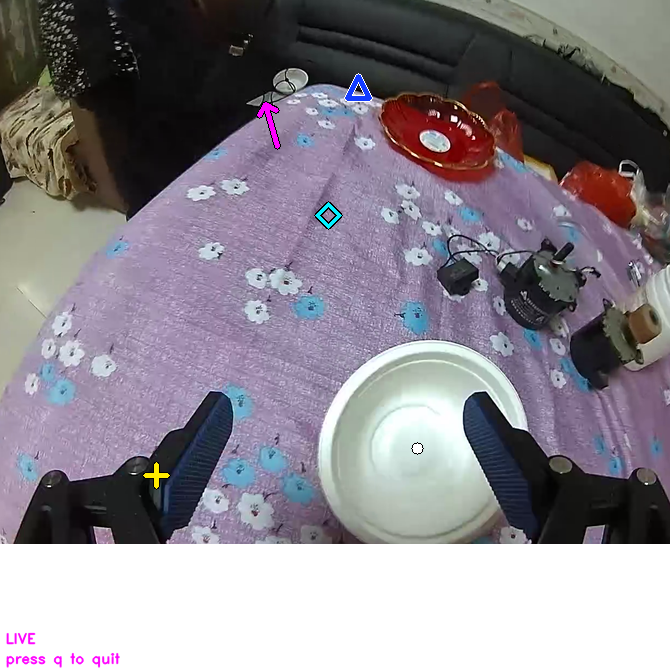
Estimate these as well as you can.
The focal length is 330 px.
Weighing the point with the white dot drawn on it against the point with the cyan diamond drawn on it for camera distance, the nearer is the point with the white dot drawn on it.
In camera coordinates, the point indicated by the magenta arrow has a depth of one hundred eight centimetres.
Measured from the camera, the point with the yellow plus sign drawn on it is six centimetres away.
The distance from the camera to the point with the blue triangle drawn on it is one hundred thirteen centimetres.
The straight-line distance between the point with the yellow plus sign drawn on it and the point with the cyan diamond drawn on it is twenty-eight centimetres.
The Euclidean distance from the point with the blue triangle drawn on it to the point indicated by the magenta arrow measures thirty-five centimetres.
